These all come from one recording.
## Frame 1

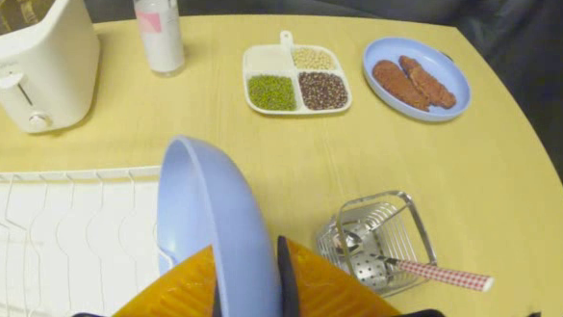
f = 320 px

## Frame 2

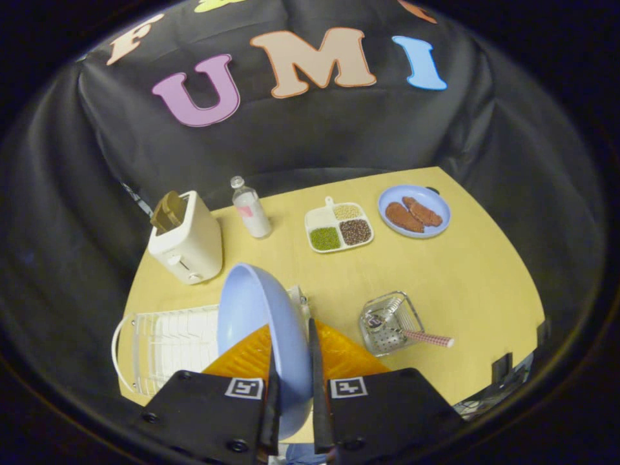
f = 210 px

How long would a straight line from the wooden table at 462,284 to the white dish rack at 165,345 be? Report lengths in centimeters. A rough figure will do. 71 centimetres.
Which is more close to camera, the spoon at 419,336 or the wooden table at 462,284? The spoon.
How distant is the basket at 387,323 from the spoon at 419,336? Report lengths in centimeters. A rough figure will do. 11 centimetres.
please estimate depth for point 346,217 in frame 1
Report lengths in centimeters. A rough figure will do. 31 centimetres.
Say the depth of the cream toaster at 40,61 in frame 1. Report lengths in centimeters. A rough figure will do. 27 centimetres.
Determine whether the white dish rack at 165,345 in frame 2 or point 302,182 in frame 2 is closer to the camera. The white dish rack at 165,345 in frame 2.
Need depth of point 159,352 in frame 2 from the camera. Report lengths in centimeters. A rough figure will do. 32 centimetres.
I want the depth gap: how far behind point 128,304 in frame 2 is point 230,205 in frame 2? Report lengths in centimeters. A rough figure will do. 46 centimetres.
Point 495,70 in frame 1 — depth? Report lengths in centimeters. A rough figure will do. 87 centimetres.
